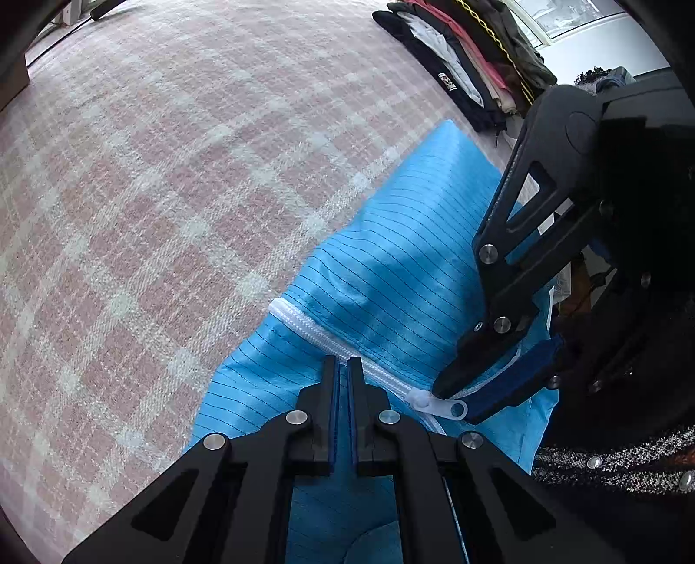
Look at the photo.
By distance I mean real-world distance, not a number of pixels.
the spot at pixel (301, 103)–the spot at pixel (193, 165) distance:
8.2 in
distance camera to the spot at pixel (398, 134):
17.6 in
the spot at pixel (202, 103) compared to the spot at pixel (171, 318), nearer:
The spot at pixel (171, 318)
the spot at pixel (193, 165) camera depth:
10.5 in
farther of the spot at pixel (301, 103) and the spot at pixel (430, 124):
The spot at pixel (430, 124)
